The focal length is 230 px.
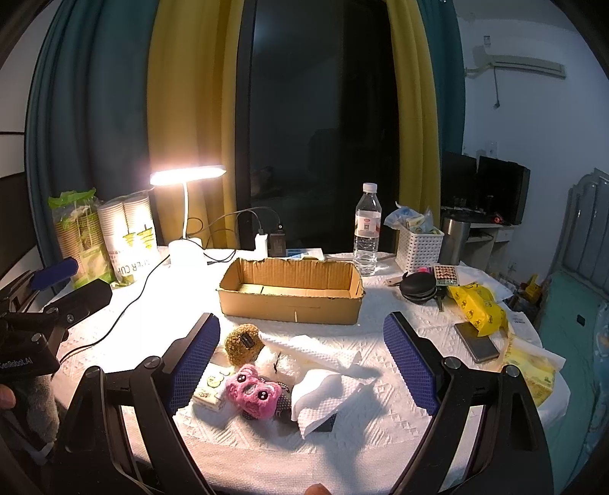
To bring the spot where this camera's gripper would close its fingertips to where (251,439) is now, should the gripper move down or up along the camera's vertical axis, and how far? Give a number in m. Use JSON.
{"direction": "down", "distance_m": 0.193}

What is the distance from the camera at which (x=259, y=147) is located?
34.93 inches

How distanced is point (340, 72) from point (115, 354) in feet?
4.192

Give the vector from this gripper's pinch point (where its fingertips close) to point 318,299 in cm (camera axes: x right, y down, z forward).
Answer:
(2.8, 4.8, 25.2)

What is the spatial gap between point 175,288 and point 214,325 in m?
0.470

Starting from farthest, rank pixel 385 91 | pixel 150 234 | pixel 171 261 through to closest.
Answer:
pixel 385 91
pixel 171 261
pixel 150 234

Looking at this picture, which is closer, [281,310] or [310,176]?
[281,310]

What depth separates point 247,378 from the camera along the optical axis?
0.254m

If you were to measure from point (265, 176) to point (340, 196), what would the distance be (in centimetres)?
36.1

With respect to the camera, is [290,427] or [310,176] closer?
[290,427]

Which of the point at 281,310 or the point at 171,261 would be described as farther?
the point at 171,261

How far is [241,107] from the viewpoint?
0.787 m

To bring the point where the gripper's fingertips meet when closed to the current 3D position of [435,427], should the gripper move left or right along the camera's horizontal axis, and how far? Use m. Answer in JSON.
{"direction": "right", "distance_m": 0.036}

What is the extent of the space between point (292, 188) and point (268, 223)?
7.35 inches

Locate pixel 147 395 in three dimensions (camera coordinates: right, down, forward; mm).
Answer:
(-49, 47, 52)

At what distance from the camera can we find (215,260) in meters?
0.627

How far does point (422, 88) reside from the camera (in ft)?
2.659

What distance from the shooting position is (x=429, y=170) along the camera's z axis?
3.224ft

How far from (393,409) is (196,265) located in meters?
0.553

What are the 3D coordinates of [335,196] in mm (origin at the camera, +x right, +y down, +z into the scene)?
(158, -245, 1063)

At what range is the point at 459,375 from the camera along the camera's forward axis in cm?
6.1

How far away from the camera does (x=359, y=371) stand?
312 mm

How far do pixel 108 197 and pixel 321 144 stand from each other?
0.881 meters

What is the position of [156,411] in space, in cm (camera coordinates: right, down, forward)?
(-4.3, 4.8, 4.7)

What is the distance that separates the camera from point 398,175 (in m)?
1.046

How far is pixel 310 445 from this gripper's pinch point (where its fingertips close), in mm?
210

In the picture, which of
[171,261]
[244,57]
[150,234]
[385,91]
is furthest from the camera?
[385,91]
